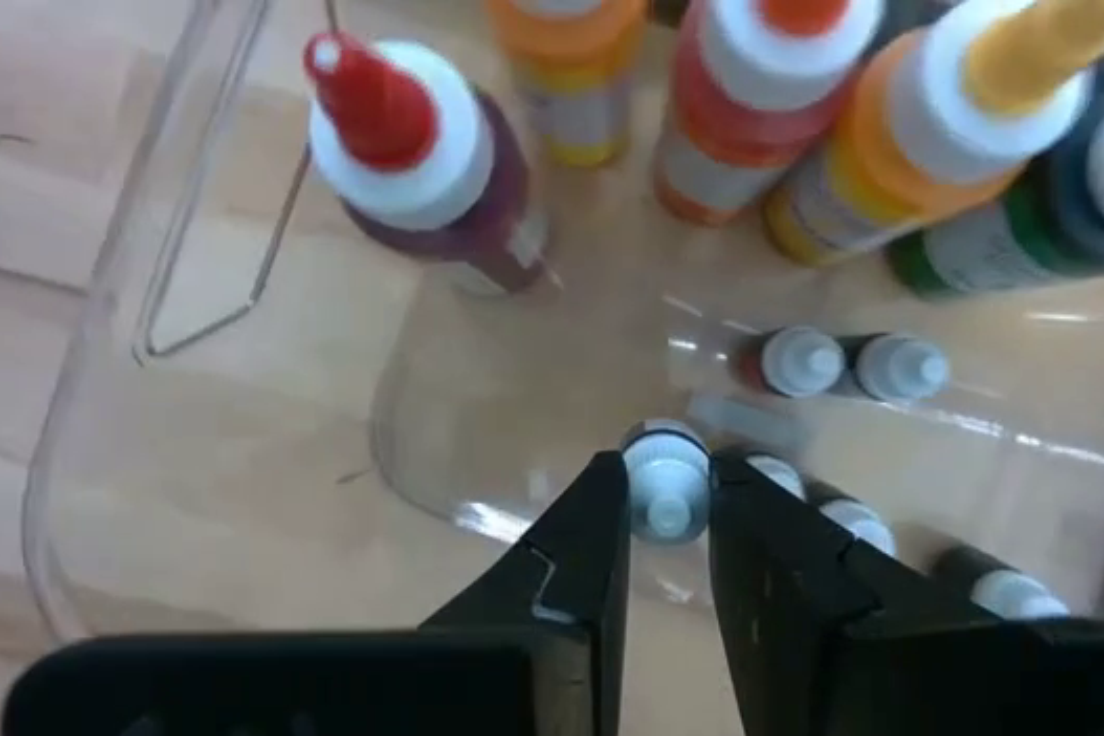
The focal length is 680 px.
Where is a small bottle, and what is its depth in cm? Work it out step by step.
Position in the image: (899, 363)
Endpoints: (888, 401), (897, 334)
Apparent span = sqrt((897 - 888)^2 + (401 - 334)^2) = 68 px
True span: about 1.7 cm
Depth = focal length * true span / apparent span = 680 * 1.7 / 68 = 17.0 cm
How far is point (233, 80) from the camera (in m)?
0.208
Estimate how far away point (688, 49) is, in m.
0.125
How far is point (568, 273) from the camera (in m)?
0.209
